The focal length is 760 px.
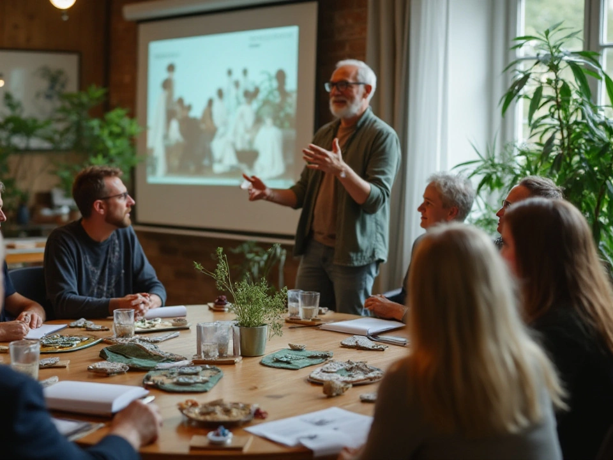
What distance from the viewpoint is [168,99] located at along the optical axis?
5.90 metres

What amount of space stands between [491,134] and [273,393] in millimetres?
3162

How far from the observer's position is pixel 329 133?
3897 millimetres

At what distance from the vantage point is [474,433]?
1236 millimetres

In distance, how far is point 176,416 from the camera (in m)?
1.64

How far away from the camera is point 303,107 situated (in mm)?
4931

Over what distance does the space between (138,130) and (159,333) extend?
368 cm

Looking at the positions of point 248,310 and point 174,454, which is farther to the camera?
point 248,310

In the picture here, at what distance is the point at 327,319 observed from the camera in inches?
110

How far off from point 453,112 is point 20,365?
319cm

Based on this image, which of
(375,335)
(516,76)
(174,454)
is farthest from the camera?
(516,76)

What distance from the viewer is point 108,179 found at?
311 cm

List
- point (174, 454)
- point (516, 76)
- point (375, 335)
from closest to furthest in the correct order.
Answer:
point (174, 454)
point (375, 335)
point (516, 76)

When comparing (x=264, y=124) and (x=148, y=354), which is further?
(x=264, y=124)

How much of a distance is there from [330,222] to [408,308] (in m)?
2.35

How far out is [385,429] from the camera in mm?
1294

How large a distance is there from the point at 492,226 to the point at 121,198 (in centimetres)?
189

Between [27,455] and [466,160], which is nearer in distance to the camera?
[27,455]

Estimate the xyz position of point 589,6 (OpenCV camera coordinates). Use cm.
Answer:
(156, -123, 423)

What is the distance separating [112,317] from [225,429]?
134 centimetres

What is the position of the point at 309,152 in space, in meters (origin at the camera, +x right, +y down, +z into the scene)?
(0.01, -0.34, 3.28)

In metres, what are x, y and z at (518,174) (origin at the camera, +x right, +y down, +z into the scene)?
(1.01, -0.27, 3.63)

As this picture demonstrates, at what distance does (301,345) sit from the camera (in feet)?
7.57
